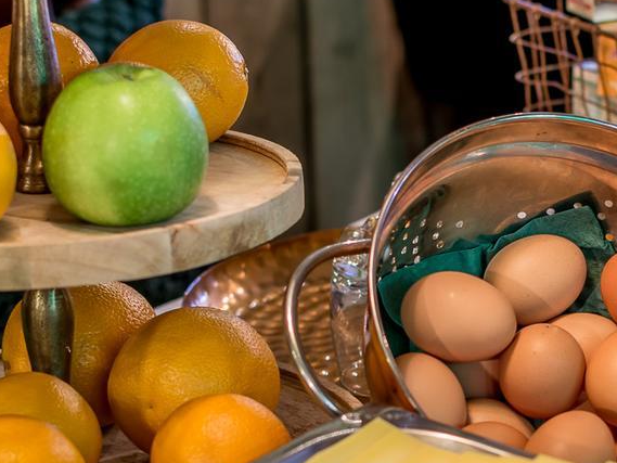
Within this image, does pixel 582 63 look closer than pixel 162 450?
No

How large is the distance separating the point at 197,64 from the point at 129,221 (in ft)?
0.58

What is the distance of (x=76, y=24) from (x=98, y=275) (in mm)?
1352

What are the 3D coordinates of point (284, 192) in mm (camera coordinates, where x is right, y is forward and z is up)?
(-14, 848, 23)

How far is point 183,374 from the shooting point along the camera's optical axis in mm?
908

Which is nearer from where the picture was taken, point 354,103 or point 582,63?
point 582,63

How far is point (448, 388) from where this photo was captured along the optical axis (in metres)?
0.88

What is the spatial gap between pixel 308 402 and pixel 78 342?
171mm

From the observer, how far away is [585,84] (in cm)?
140

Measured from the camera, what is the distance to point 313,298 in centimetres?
127

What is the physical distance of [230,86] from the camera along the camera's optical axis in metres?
0.94

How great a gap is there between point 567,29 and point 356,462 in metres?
0.77

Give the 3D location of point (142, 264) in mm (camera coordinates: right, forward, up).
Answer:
(-88, 771, -17)

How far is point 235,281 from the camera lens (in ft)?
4.21

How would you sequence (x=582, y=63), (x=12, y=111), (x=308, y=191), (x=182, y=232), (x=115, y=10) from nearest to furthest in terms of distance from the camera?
(x=182, y=232), (x=12, y=111), (x=582, y=63), (x=115, y=10), (x=308, y=191)

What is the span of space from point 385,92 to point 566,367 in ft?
7.67

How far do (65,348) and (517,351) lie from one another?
298 mm

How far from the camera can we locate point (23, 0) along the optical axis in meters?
0.87

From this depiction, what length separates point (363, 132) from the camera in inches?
124

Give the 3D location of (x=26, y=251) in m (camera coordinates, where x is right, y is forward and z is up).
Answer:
(-0.15, 0.76, -0.01)

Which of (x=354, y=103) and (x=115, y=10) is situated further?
(x=354, y=103)

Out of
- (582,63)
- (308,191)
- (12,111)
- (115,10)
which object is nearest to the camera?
(12,111)

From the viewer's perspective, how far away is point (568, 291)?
93 cm
